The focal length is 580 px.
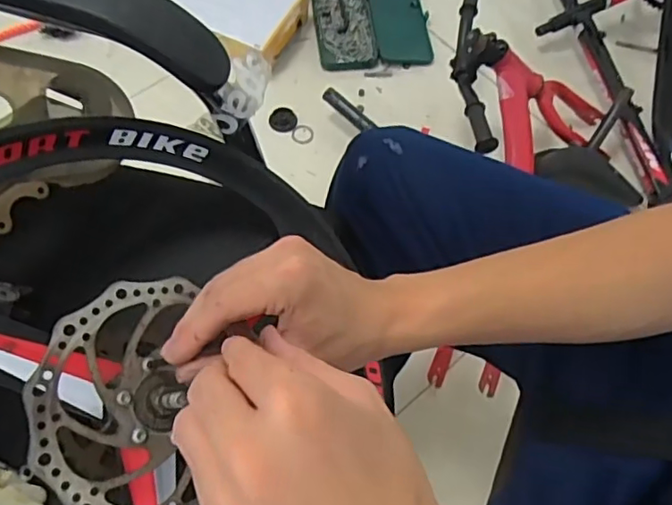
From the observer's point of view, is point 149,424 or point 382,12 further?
point 382,12

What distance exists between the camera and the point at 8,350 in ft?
1.18

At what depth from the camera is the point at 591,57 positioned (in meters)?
1.19

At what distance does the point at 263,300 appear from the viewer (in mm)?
298

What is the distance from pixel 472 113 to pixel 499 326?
65.2 centimetres

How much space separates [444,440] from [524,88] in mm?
587

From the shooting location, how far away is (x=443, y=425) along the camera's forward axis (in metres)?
0.86

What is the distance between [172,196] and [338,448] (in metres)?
0.38

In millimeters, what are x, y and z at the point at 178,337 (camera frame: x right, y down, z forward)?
(-89, 48, 322)

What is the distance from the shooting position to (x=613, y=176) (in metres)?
1.06

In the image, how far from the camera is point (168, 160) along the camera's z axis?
45.2 cm

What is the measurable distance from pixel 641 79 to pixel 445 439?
931 millimetres

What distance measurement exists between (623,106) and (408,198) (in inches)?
30.09

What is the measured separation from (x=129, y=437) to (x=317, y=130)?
876 millimetres

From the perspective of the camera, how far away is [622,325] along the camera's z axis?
0.35m

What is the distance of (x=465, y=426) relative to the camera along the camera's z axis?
862mm

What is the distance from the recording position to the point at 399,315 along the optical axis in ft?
1.10

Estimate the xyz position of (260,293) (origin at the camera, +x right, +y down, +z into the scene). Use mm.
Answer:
(-39, 21, 297)

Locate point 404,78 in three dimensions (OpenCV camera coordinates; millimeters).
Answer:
(144, -368, 1216)

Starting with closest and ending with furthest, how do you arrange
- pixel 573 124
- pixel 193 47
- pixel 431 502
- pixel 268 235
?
pixel 431 502 → pixel 193 47 → pixel 268 235 → pixel 573 124

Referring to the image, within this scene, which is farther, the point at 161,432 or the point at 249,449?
the point at 161,432

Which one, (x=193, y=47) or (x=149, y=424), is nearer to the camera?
(x=149, y=424)

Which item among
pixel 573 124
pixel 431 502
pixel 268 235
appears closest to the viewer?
pixel 431 502
